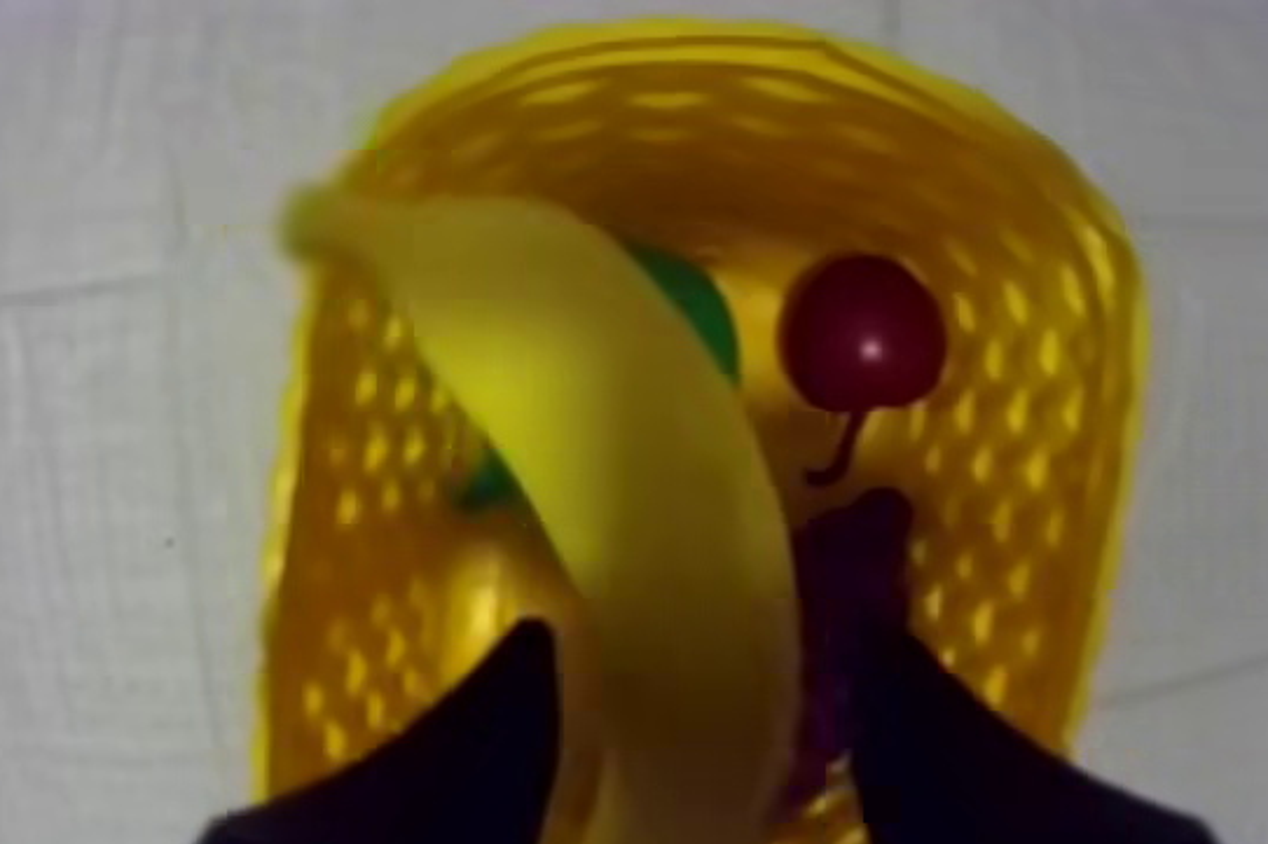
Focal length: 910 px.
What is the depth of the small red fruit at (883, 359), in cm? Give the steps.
True size: about 4.3 cm
Endpoints: (791, 380), (946, 346)
Size in the image = sqrt((946 - 791)^2 + (380 - 346)^2) = 159 px
Distance = focal length * true size / size in the image = 910 * 4.3 / 159 = 24.6 cm
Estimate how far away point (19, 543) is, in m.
0.239
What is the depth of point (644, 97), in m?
0.185
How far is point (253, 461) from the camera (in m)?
0.252
